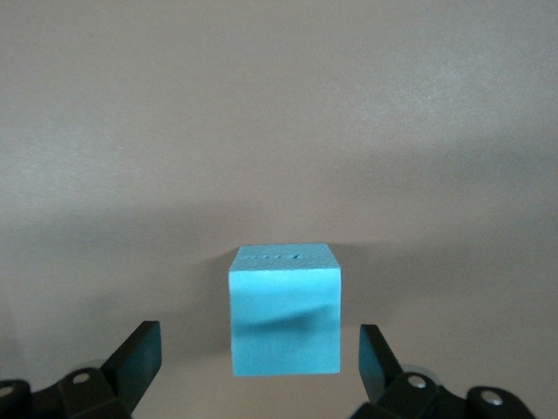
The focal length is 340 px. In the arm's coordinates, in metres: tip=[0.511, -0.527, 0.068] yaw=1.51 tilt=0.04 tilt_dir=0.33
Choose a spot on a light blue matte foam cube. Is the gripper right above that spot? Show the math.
Light blue matte foam cube: pixel (285, 310)
Spot straight below the gripper: (260, 336)
Offset right in the picture ≈ 0.013 m
Offset up in the picture ≈ 0.014 m
Picture right, in the arm's axes = (cos(yaw), sin(yaw)) = (cos(1.51), sin(1.51)) = (0.061, 0.998)
Picture up, in the arm's axes = (-sin(yaw), cos(yaw)) = (-0.998, 0.061)
Move = offset right × picture right + offset up × picture up = 0.013 × (0.061, 0.998) + 0.014 × (-0.998, 0.061) = (-0.013, 0.014) m
Goal = tip + move = (0.511, -0.527) + (-0.013, 0.014) = (0.498, -0.513) m
Length of the move = √((-0.013)² + 0.014²) = 0.019 m
Lined up (within 0.02 m)? 0.019 < 0.02, so yes
